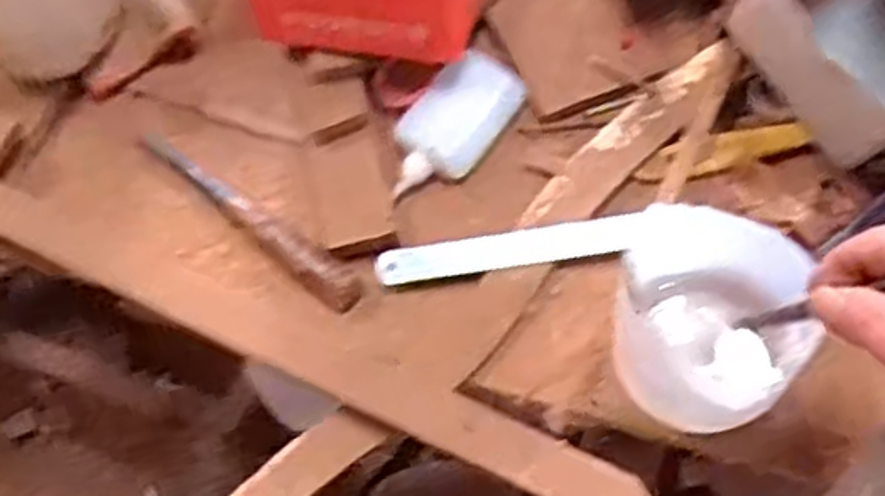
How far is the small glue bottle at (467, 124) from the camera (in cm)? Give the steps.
Opposite edges: (509, 66), (394, 198)
Actual size ≈ 10.4 cm
Size in the image = √((509 − 394)² + (198 − 66)²) = 175 px
Focal length ≈ 1000 px
Depth = focal length × actual size ÷ size in the image = 1000 × 10.4 ÷ 175 = 59.4 cm
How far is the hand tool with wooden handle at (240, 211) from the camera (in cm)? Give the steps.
Opposite edges: (143, 136), (357, 303)
Actual size ≈ 15.7 cm
Size in the image = √((357 − 143)² + (303 − 136)²) = 271 px
Depth = focal length × actual size ÷ size in the image = 1000 × 15.7 ÷ 271 = 57.9 cm
